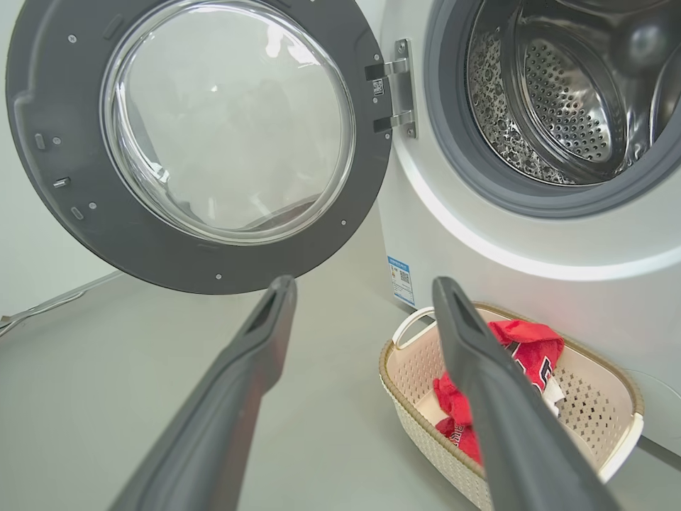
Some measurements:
<question>How far is the tiny code sticker @ column 377, row 87 from where the picture was taken? In m, please. A rough figure will do. Reply in plain English.</question>
<answer>Looking through the camera, the tiny code sticker @ column 377, row 87 is about 0.50 m away.</answer>
<question>Tell me how far into the scene the perforated steel drum @ column 557, row 106 sits, measured from the camera. In m, please. A rough figure will do. Reply in plain English.</question>
<answer>The camera's distance to the perforated steel drum @ column 557, row 106 comes out to 0.54 m.</answer>
<question>Quick check: how far is the tiny code sticker @ column 377, row 87 from the perforated steel drum @ column 557, row 106? In m, please. A rough figure will do. Reply in plain English.</question>
<answer>The direct distance between the tiny code sticker @ column 377, row 87 and the perforated steel drum @ column 557, row 106 works out to 0.29 m.</answer>
<question>Range to the spot at column 424, row 432? In m, please. A rough figure will do. Reply in plain English.</question>
<answer>The distance between the lens and the spot at column 424, row 432 is 0.39 m.</answer>
